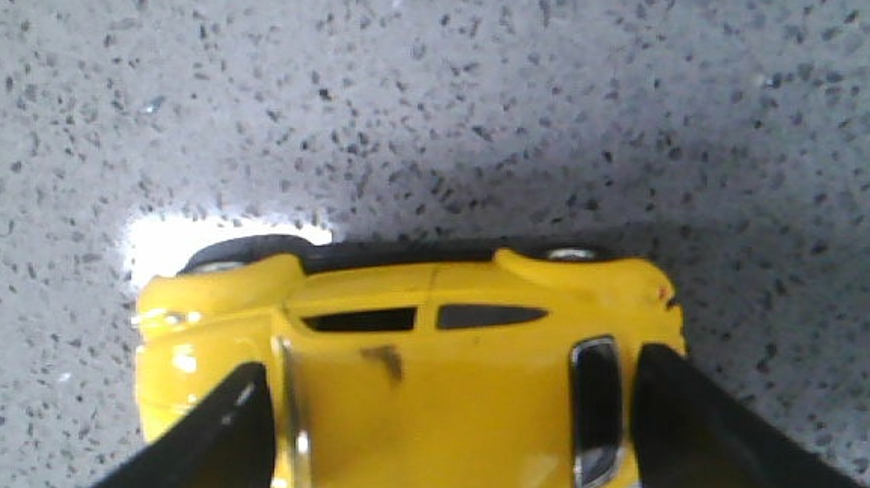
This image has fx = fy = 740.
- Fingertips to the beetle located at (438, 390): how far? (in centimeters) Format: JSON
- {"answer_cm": 0.6}
